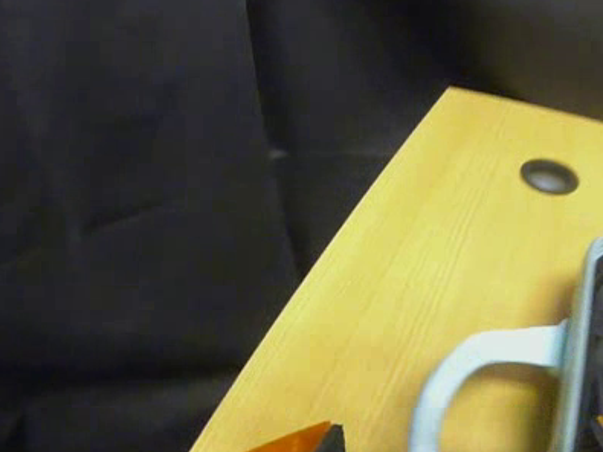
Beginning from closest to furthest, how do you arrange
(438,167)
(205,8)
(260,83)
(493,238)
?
(493,238)
(438,167)
(205,8)
(260,83)

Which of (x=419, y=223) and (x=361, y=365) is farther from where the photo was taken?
(x=419, y=223)

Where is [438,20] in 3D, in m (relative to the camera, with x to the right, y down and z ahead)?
(0.134, -0.257, 0.473)

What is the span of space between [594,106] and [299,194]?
40.4 centimetres

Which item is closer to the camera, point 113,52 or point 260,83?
point 113,52

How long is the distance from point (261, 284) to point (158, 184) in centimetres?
22.5

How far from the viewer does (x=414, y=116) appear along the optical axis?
573mm

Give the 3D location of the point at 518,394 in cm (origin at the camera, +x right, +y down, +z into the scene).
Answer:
(10.8, 10.3, 22.3)

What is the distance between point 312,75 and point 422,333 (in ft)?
1.37

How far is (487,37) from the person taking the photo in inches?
17.98

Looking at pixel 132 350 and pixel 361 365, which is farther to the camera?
pixel 132 350

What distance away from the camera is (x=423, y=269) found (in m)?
0.31

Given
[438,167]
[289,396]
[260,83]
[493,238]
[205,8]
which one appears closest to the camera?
[289,396]

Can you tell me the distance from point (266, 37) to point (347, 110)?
5.88 inches

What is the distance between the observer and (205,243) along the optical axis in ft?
2.06

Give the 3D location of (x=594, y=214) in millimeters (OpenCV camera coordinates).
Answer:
(232, -11, 335)

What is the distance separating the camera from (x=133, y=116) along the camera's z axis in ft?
1.67

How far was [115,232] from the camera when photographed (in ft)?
1.85

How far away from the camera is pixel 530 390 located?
222 millimetres

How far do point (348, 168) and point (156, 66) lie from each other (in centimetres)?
30.5

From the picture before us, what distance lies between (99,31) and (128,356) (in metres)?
0.47

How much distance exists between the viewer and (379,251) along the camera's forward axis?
32.6 cm

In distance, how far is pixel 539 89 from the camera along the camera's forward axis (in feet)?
1.52
